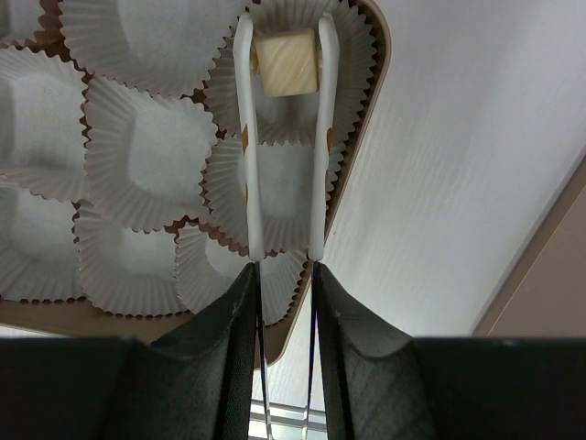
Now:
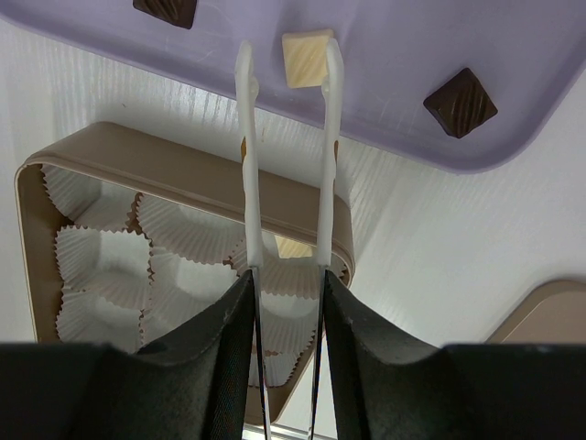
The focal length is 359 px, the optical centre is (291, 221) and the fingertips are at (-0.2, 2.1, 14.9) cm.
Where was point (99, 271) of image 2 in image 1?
[14, 165]
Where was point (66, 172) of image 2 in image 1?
out of view
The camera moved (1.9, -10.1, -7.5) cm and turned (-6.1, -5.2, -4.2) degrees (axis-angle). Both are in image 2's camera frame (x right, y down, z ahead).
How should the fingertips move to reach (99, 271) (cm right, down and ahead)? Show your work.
In image 1: (14, 165)
Lens distortion: small
With the camera's turn undone = (14, 165) rotated by (6.1, 5.2, 4.2) degrees = (63, 111)
Disparity in y = 111 − 271 = -160 px
Pixels from centre = 111 − 221 = -110 px
Depth = (focal length × move down − pixels from centre × move ahead) ÷ disparity = (359 × (-10.1) − (-110) × (-7.5)) ÷ (-160) = (-3625.9 − 825) ÷ (-160) = -4450.9 ÷ (-160) = 27.8 cm
Right of the camera ≈ -15.0 cm
Down from the camera ≈ 4.0 cm
From the fingertips = (right, down, depth) − fingertips = (-15.0, 4.0, 27.8) − (-0.2, 2.1, 14.9) = (-14.8, 1.9, 12.9) cm
Between the fingers? no
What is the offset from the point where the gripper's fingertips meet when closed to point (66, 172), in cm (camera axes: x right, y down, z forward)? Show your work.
In image 1: out of view, so can't triangulate
Depth by eye ≈ 21.5 cm
Right of the camera = (x − centre x) × depth ÷ focal length = (66 − 291) × 21.5 ÷ 359 = -13.5 cm
Down from the camera = (y − centre y) × depth ÷ focal length = (172 − 221) × 21.5 ÷ 359 = -2.9 cm
From the fingertips = (right, down, depth) − fingertips = (-13.5, -2.9, 21.5) − (-0.2, 2.1, 14.9) = (-13.3, -5.0, 6.6) cm
Between the fingers? no
